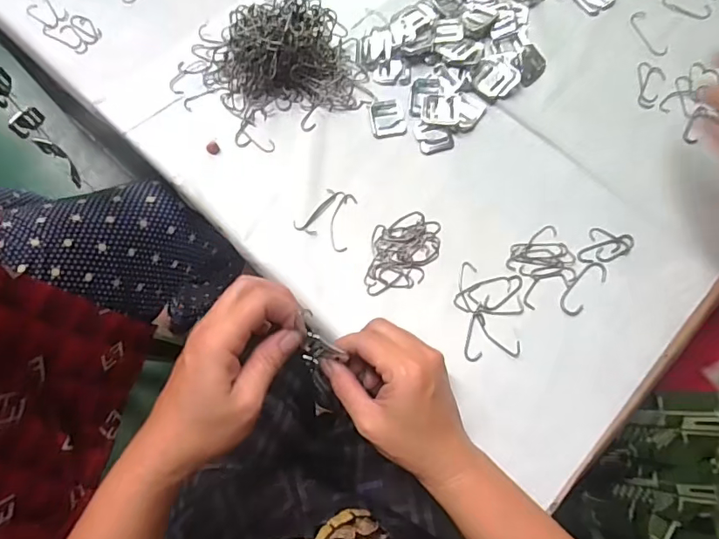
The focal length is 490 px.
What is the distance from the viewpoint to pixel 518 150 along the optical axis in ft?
1.466

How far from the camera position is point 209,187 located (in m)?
0.428

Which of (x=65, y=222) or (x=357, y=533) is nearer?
(x=357, y=533)

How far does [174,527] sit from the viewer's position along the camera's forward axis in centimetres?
44.6

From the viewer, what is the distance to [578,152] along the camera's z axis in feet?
1.475

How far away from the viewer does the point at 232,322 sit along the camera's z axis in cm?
29.2

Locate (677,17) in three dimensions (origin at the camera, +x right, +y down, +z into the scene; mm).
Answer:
(313, -250, 495)

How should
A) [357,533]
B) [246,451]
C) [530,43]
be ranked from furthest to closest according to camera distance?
[246,451]
[530,43]
[357,533]

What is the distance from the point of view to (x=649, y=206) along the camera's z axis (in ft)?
1.422

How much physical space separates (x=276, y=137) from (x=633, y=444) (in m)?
0.439

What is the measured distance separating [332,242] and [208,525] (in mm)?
271

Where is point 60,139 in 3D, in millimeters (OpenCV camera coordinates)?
(-821, -359, 1305)

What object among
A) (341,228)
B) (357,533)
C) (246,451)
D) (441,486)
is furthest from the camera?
(246,451)

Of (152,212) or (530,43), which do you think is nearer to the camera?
(530,43)

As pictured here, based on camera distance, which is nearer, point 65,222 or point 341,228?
point 341,228

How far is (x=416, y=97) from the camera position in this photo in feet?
1.481

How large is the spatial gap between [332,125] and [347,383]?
0.235m

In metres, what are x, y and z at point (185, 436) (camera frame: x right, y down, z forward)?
(-0.099, 0.094, 0.279)

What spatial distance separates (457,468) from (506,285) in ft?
0.501

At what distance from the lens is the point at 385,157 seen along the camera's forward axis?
1.452ft

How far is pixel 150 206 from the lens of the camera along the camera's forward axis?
0.536 m

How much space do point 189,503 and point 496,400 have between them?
0.296 metres

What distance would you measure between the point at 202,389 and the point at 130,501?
70 millimetres
